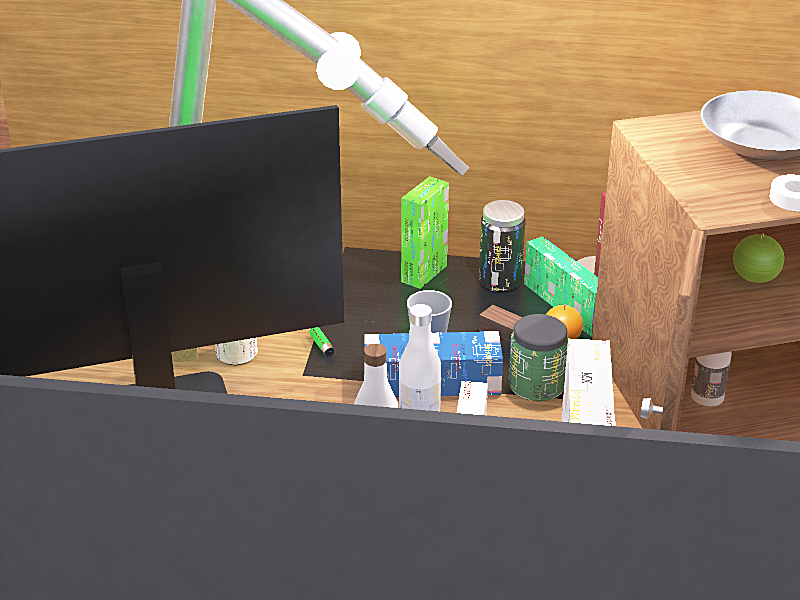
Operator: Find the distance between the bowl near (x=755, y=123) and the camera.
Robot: Depth: 6.7 ft.
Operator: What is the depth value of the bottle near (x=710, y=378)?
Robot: 7.0 ft from the camera.
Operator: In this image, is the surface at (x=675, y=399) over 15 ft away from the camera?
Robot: Nope
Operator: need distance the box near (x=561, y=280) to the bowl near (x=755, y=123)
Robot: Just about 1.4 ft.
